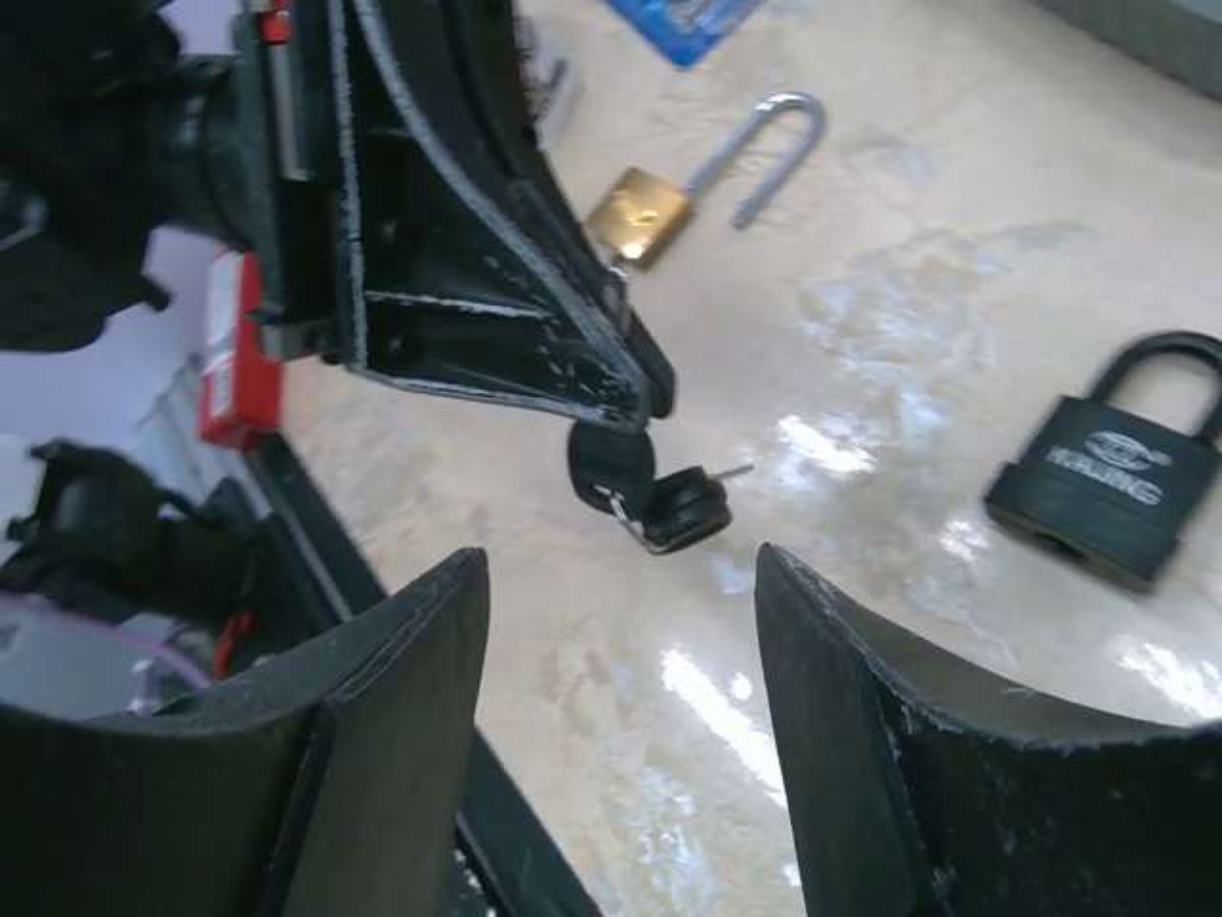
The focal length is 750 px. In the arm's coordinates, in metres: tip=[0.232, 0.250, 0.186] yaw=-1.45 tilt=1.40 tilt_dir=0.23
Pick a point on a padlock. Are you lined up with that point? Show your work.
Padlock: at (1104, 488)
Going straight down, the gripper lands at: (871, 701)
Offset right in the image ≈ 0.092 m
Offset up in the image ≈ 0.052 m
Image right, in the arm's axes = (cos(yaw), sin(yaw)) = (cos(-1.45), sin(-1.45)) = (0.121, -0.993)
Image up, in the arm's axes = (-sin(yaw), cos(yaw)) = (0.993, 0.121)
Move = offset right × image right + offset up × image up = 0.092 × (0.121, -0.993) + 0.052 × (0.993, 0.121) = (0.063, -0.085) m
New position = tip + move = (0.232, 0.250) + (0.063, -0.085) = (0.295, 0.165) m
Distance to move = √(0.063² + (-0.085)²) = 0.106 m
Lined up (within 0.02 m)? 0.106 ≥ 0.02, so no
